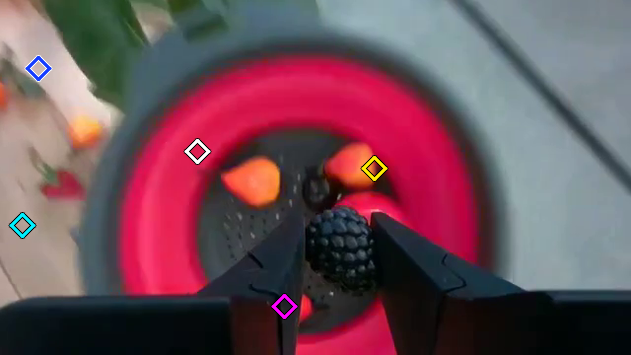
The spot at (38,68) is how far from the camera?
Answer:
15 inches
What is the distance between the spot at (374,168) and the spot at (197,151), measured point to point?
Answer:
4 inches
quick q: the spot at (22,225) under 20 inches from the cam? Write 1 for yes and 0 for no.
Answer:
1
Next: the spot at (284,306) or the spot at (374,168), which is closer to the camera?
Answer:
the spot at (284,306)
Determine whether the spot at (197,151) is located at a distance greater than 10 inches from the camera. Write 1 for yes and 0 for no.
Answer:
0
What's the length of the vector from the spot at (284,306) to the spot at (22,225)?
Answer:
16 inches
